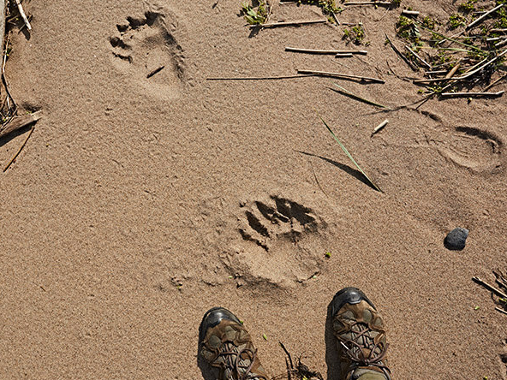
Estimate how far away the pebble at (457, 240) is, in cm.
238.9
